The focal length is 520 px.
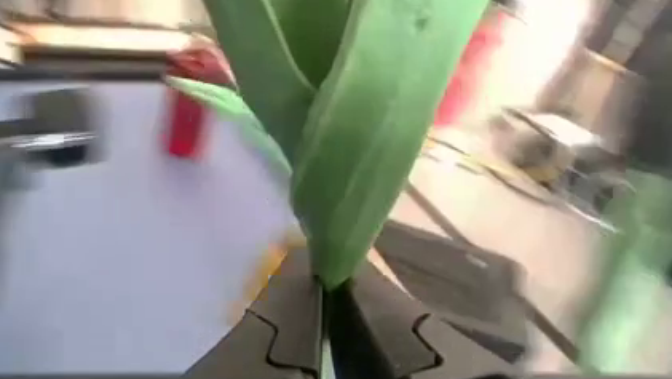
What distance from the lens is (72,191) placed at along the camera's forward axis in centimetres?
49.2

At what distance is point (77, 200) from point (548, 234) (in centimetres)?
231.6

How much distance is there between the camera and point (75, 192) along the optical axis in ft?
1.613

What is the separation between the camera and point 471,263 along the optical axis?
107.4cm

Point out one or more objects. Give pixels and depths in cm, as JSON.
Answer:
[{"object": "thin tulip stem", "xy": [320, 267], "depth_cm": 8.9}]

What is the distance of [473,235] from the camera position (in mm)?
2236

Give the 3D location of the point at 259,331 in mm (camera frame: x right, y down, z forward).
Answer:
(-10, 19, 67)

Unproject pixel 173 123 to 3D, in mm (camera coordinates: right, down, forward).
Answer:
(-188, -76, 575)

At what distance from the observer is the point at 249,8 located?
87mm

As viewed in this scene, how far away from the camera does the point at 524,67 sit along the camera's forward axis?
11.561ft

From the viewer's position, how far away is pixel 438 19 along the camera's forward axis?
0.083 metres

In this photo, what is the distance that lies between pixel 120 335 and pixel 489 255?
0.873m

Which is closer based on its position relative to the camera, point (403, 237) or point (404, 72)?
point (404, 72)

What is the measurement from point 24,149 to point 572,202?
2861mm

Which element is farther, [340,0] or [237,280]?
[237,280]

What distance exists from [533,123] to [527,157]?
10.03 inches

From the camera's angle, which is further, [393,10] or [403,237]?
[403,237]

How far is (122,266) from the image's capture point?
0.441m
